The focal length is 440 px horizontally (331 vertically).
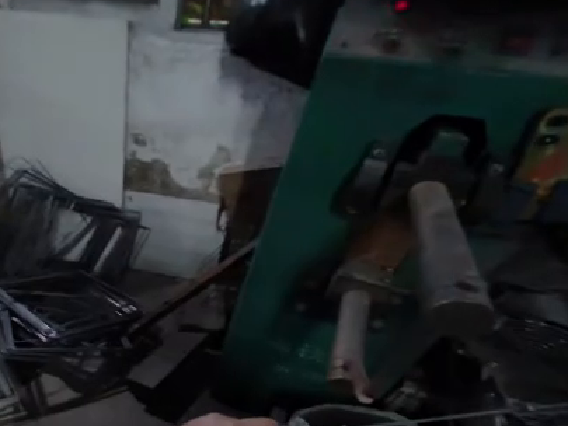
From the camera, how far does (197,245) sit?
60.14 inches

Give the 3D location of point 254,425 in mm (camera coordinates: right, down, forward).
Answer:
(-14, 197, 280)

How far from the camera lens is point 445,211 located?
0.485 m

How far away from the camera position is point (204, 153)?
1.396 m

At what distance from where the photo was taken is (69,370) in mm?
1008

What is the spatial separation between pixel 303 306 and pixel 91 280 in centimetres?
82.4

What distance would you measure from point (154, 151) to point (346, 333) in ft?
3.398

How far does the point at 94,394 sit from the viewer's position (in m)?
0.962

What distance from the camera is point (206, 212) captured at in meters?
1.536

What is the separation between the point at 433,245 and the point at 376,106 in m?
0.310

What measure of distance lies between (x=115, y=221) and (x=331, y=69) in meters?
0.971

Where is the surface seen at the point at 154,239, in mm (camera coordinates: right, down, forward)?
(-440, 105, 1510)

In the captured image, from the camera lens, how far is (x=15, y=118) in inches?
52.62

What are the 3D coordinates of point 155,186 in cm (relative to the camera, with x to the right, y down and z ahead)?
(-40.7, -12.4, 144.3)

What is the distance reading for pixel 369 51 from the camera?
0.622 m

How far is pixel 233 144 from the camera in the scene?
4.485 ft
